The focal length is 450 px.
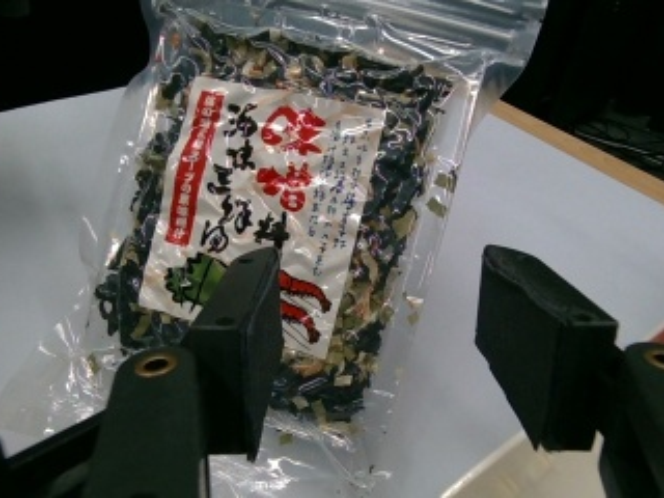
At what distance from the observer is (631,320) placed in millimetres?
296

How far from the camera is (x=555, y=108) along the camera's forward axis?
1591mm

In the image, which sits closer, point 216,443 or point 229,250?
point 216,443

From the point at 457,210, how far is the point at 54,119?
1.355ft

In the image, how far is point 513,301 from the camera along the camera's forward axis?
0.279ft

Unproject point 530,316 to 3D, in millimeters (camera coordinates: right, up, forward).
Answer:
(35, -12, 79)

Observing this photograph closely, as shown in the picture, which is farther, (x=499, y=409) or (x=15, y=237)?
(x=15, y=237)

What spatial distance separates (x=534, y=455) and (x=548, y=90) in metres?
1.643

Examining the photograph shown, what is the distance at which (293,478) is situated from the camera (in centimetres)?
20.8

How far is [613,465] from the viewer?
6.7 cm

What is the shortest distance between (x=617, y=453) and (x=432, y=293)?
0.242m

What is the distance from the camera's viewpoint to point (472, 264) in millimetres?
330

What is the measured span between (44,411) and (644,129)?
2.307m

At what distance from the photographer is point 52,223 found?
0.353 m

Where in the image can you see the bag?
[287,208]

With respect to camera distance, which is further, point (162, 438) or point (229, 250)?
point (229, 250)

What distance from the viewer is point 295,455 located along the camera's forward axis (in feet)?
0.700

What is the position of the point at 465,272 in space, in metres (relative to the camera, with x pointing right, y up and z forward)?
(0.097, -0.017, 0.323)
